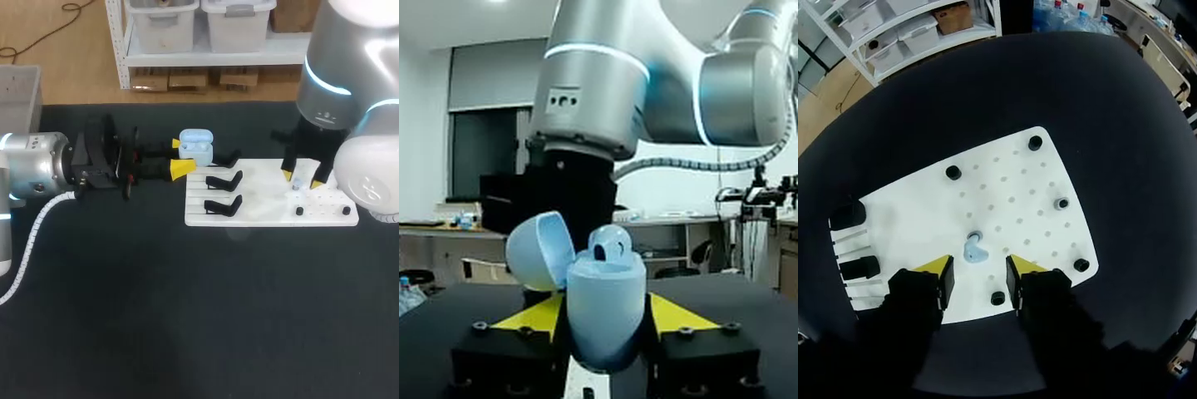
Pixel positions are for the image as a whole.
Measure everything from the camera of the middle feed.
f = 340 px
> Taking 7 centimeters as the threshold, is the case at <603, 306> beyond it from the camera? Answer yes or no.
yes
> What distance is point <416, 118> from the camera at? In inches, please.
~114.2 inches
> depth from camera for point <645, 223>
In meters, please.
~2.526 meters
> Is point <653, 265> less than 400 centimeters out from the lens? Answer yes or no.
yes
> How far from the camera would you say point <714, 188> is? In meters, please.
~3.004 meters
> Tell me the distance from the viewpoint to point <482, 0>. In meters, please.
~2.182 meters
